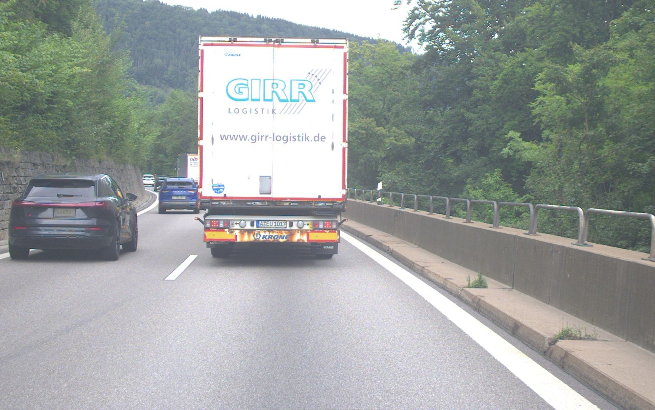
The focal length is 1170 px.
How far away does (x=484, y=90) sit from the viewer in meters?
53.5

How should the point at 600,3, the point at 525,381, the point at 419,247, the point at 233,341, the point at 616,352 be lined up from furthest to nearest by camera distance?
the point at 600,3 > the point at 419,247 > the point at 233,341 > the point at 616,352 > the point at 525,381

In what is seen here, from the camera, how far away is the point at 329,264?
21475 mm

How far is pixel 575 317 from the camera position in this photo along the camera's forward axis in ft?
40.0

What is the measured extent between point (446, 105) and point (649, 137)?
30.8m

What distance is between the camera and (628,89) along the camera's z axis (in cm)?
3922

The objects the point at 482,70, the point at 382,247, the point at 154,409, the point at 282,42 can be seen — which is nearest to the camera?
the point at 154,409

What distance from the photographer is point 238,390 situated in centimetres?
849

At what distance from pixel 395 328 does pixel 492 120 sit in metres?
41.7

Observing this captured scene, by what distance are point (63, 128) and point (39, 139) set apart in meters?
5.00

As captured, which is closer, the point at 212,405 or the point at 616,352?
the point at 212,405

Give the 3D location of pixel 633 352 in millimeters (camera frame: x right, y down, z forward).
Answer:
(2564, 1254, 9725)

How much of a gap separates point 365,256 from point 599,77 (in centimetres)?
1240

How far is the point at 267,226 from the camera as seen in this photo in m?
19.7

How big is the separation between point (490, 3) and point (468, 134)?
651 cm

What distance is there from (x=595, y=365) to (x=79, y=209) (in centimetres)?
1260

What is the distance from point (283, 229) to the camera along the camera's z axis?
1969 centimetres

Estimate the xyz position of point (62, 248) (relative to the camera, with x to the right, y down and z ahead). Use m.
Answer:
(-4.49, 0.81, 19.95)

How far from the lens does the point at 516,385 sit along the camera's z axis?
29.1 feet

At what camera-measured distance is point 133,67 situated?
49797 mm

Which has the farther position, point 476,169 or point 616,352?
point 476,169

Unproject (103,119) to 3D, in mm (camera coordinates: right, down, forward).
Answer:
(-8443, -3084, 44494)
